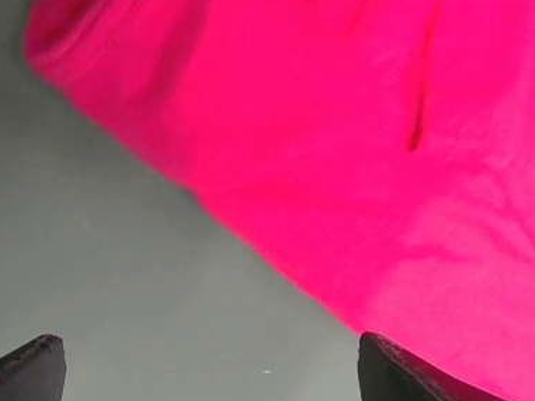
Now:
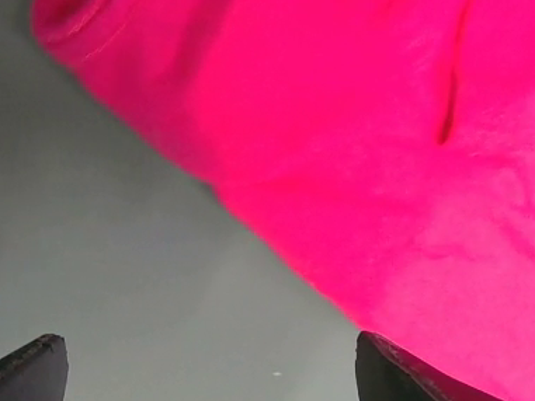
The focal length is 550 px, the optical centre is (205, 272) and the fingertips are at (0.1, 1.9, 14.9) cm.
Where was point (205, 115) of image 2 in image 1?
[183, 127]
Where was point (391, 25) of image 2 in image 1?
[357, 43]
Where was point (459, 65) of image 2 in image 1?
[427, 78]
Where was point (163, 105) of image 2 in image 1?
[143, 118]
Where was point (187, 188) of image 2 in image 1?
[169, 192]
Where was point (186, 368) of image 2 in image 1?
[178, 363]
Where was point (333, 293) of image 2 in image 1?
[318, 293]
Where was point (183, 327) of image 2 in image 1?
[173, 323]
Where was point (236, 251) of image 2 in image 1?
[220, 252]
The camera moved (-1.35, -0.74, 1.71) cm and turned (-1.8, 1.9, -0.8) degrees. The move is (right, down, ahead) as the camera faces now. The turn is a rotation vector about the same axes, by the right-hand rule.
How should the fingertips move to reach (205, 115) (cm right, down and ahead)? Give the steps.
In image 1: (183, 127)
Lens distortion: small
Without the rotation = (183, 127) rotated by (1.8, -1.9, 0.8) degrees = (167, 108)
Disparity in x = 167 - 205 = -38 px
Pixels from centre = 167 - 205 = -38 px
Depth = (focal length × move right - pixels from centre × move ahead) / disparity = (550 × (-1.35) - (-38) × 1.71) / (-38) = (-742.5 - (-64.98)) / (-38) = -677.52 / (-38) = 17.8 cm
Right of the camera = (x - centre x) × depth / focal length = (205 - 205) × 17.8 / 550 = 0.0 cm
Down from the camera = (y - centre y) × depth / focal length = (115 - 272) × 17.8 / 550 = -5.1 cm
Offset = (right, down, depth) - fingertips = (0.0, -5.1, 17.8) - (0.1, 1.9, 14.9) = (-0.1, -7.0, 2.9) cm
Between the fingers? no
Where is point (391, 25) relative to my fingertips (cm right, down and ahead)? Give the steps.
In image 1: (357, 43)
Lens distortion: small
Without the rotation = (357, 43) rotated by (1.8, -1.9, 0.8) degrees = (343, 27)
Disparity in x = 343 - 391 = -48 px
Pixels from centre = 343 - 205 = 138 px
Depth = (focal length × move right - pixels from centre × move ahead) / disparity = (550 × (-1.35) - 138 × 1.71) / (-48) = (-742.5 - 235.98) / (-48) = -978.48 / (-48) = 20.4 cm
Right of the camera ≈ 7.0 cm
Down from the camera ≈ -9.3 cm
Offset = (right, down, depth) - fingertips = (7.0, -9.3, 20.4) - (0.1, 1.9, 14.9) = (6.9, -11.2, 5.5) cm
Between the fingers? no
